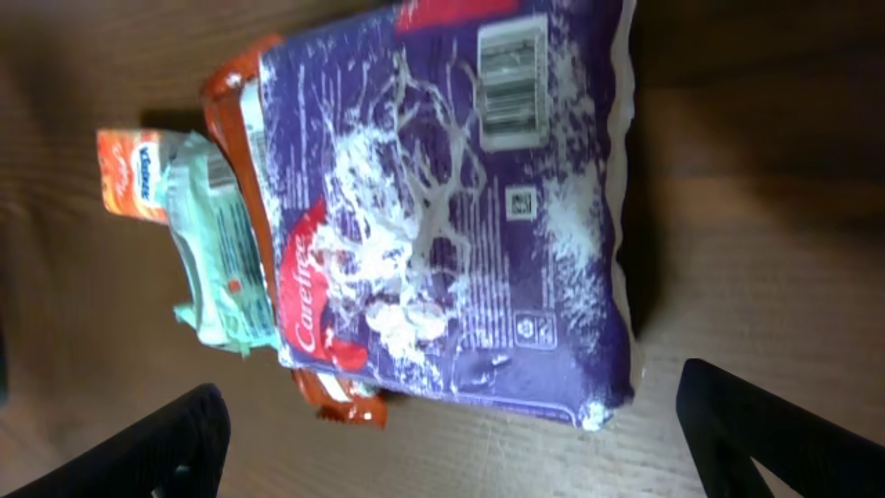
Would the gripper still be short of the teal packet at pixel (x=228, y=313) after advancing 2 inches in the direction it points? Answer in JSON. -> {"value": true}
Which way is the teal packet at pixel (x=228, y=313) from the gripper, left or right? Answer in JSON. -> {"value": "left"}
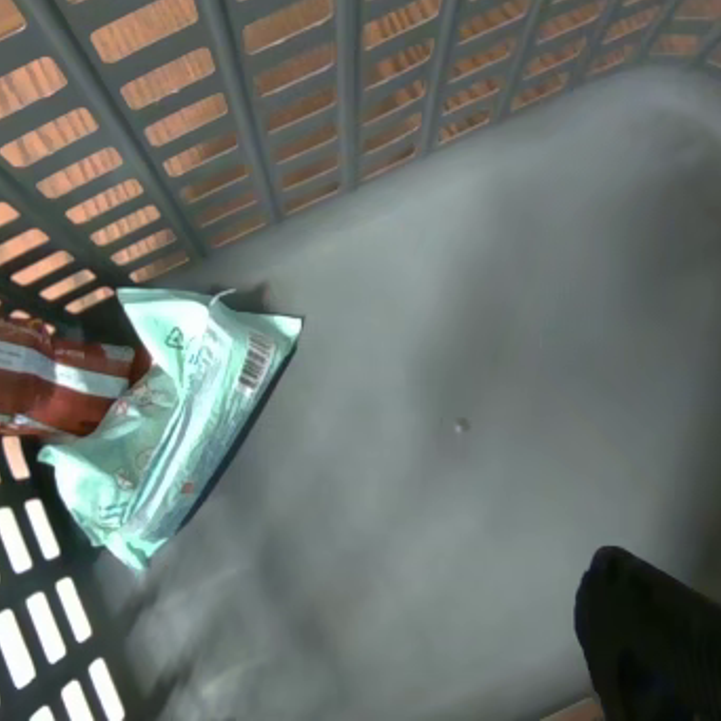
Would the gripper still be short of the teal packet at pixel (x=135, y=469) after advancing 14 inches in the direction it points? Answer in JSON. -> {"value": false}
Which way is the teal packet at pixel (x=135, y=469) from the gripper, left or right? Answer in JSON. -> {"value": "left"}
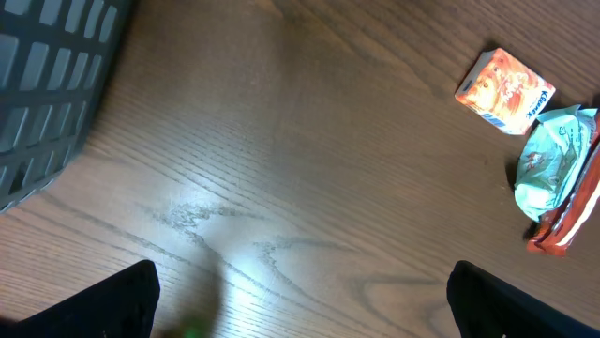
Would the gripper still be short of the orange box at pixel (x=504, y=92) after advancing 10 inches in the direction it points? Answer in JSON. -> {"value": false}
Which way is the teal packet at pixel (x=559, y=144) from the gripper, left or right? Answer in JSON. -> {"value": "right"}
